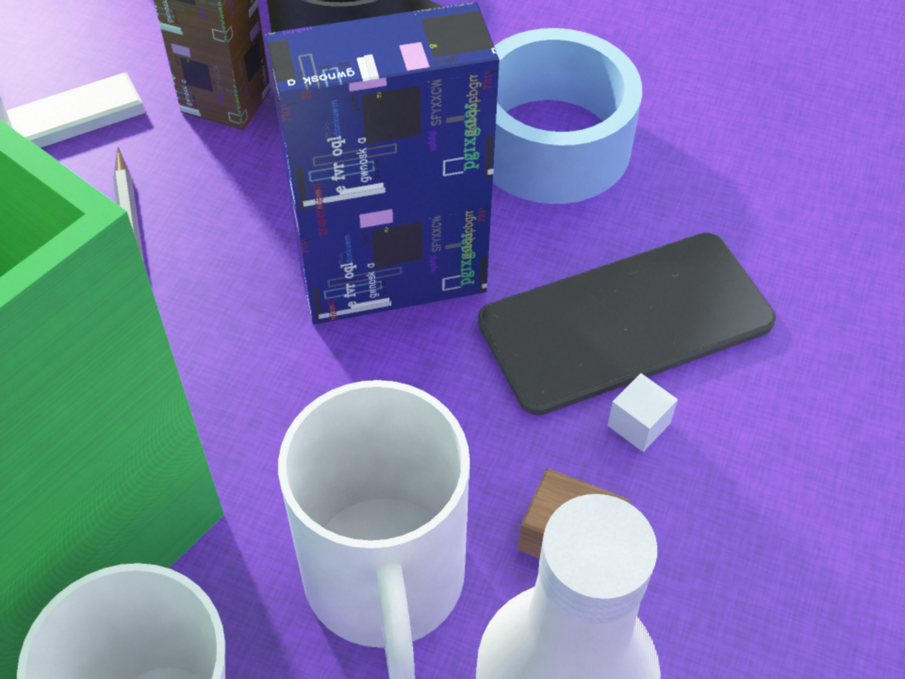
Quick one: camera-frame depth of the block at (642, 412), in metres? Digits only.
0.583

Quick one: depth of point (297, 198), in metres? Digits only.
0.556

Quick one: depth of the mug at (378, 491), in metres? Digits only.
0.569

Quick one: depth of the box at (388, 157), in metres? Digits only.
0.549

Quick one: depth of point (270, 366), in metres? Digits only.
0.623

